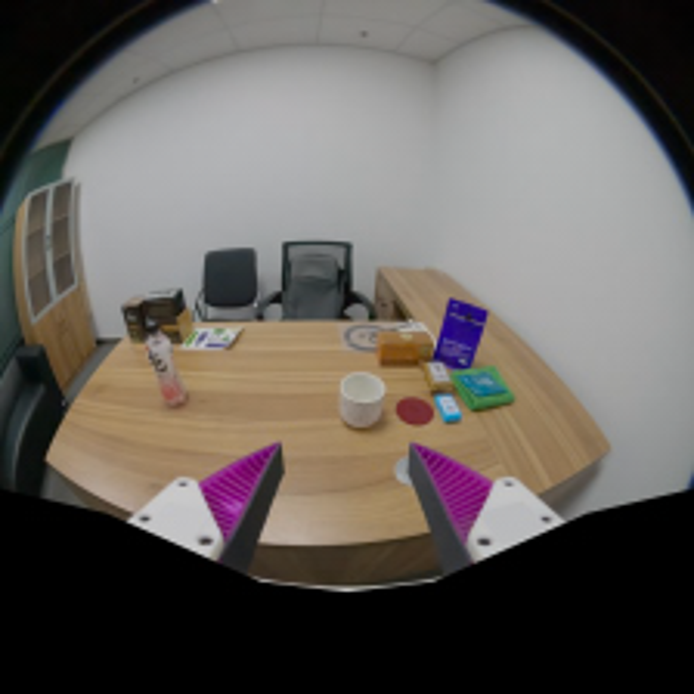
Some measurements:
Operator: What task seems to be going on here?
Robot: Possibly moving the cup or red disc
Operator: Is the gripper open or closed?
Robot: Open
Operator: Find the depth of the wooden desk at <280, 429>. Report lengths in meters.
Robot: Roughly 0.54 m.
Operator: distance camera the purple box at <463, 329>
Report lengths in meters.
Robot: Estimated at 0.72 m.
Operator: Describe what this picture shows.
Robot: A gripper with two magenta-lined fingers faces a wooden desk holding a white cup, a bottle, a red disc and various packages, with office chairs and a white wall behind.
